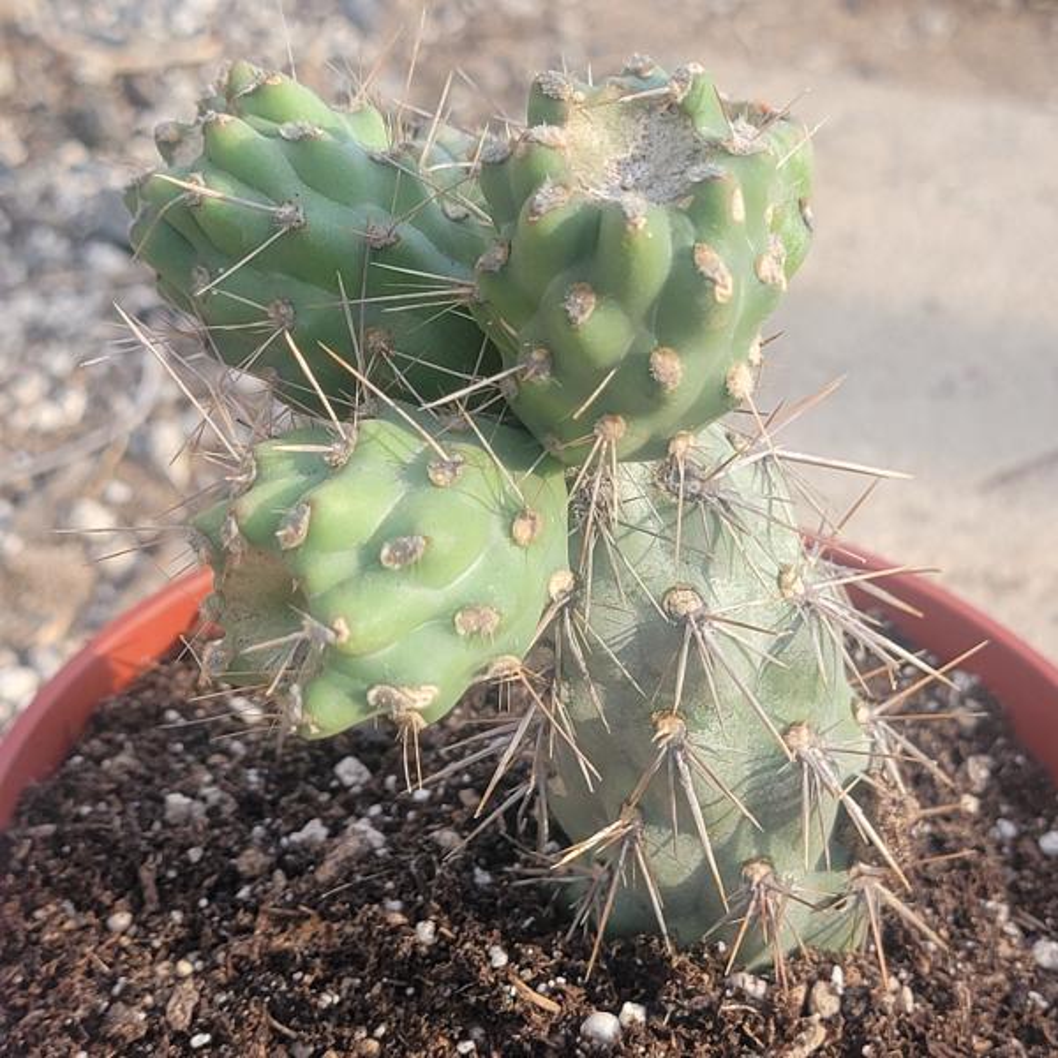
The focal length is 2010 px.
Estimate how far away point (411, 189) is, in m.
0.229
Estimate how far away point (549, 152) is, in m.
0.201
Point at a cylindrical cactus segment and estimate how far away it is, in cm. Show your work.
Pixel: (707, 713)
Edge pixels: (686, 448), (745, 961)
Span in the image = sqrt((745 - 686)**2 + (961 - 448)**2) = 516 px
True span ~ 6.2 cm
Distance from the camera = focal length * true span / span in the image = 2010 * 6.2 / 516 = 24.2 cm
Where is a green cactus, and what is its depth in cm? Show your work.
Pixel: (476, 510)
Edge pixels: (244, 66), (808, 940)
Span in the image = sqrt((808 - 244)**2 + (940 - 66)**2) = 1040 px
True span ~ 11.6 cm
Distance from the camera = focal length * true span / span in the image = 2010 * 11.6 / 1040 = 22.4 cm
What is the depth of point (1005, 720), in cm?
32.1
